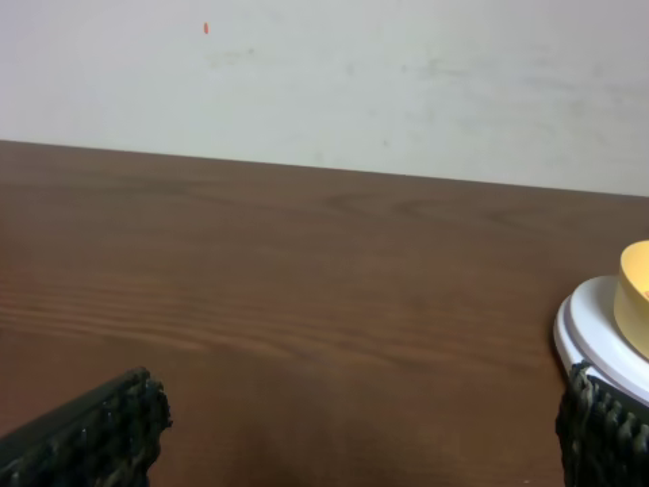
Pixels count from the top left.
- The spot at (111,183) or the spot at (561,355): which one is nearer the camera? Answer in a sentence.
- From the camera's viewpoint, the closer of the spot at (111,183) and the spot at (561,355) is the spot at (561,355).
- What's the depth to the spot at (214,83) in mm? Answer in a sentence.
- The range from the camera to the spot at (214,83) is 570 millimetres.
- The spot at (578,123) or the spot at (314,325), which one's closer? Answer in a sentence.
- Comparing how far the spot at (314,325) and the spot at (578,123) are from the camera, the nearer is the spot at (314,325).
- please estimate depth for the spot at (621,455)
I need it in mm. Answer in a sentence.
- Judging by eye, the spot at (621,455) is 74 millimetres from the camera.
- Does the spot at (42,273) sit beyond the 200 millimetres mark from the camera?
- Yes.
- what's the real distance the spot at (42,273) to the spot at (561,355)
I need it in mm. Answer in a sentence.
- The vector from the spot at (42,273) to the spot at (561,355) has a length of 425 millimetres.
